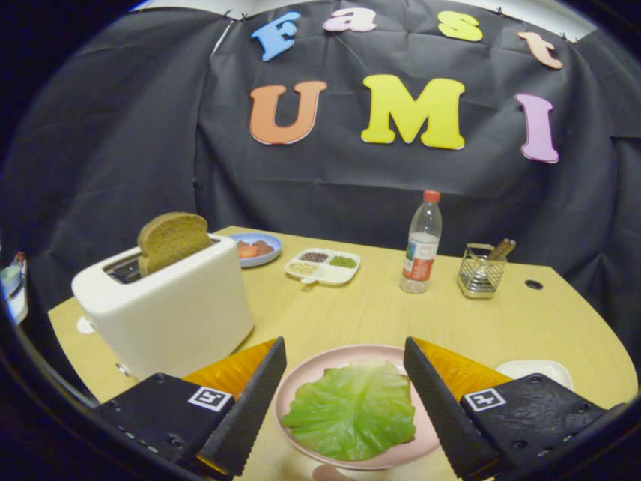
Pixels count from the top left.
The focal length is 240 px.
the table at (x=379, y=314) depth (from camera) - 0.395 metres
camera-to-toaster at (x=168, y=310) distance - 0.190 metres
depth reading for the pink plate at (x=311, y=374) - 0.251 metres
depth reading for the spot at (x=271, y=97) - 0.771 metres
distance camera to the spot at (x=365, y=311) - 0.405 metres
